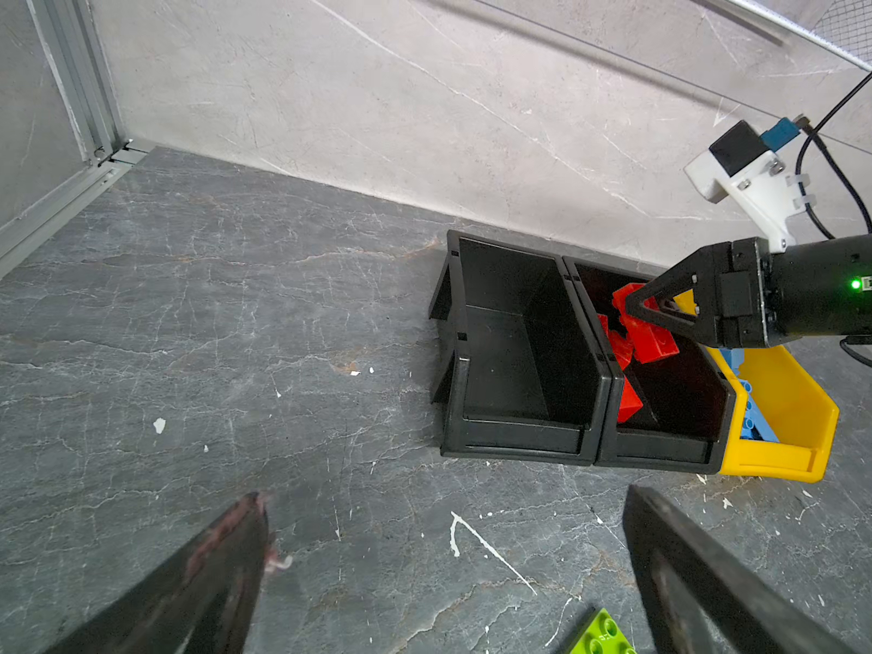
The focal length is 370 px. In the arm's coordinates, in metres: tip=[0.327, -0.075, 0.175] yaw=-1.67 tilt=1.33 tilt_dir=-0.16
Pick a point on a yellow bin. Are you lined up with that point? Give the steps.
Yellow bin: at (801, 414)
Where the gripper would land if it went straight down: (369, 648)
Offset right in the image ~ 0.377 m
Offset up in the image ~ 0.161 m
Image right, in the arm's axes = (cos(yaw), sin(yaw)) = (cos(-1.67), sin(-1.67)) = (-0.099, -0.995)
Image up, in the arm's axes = (-sin(yaw), cos(yaw)) = (0.995, -0.099)
Move = offset right * image right + offset up * image up = 0.377 * (-0.099, -0.995) + 0.161 * (0.995, -0.099) = (0.123, -0.391) m
Target = tip + move = (0.327, -0.075) + (0.123, -0.391) = (0.450, -0.466) m
Length of the move = sqrt(0.123**2 + (-0.391)**2) = 0.410 m
Lined up (within 0.02 m)? 0.410 >= 0.02, so no
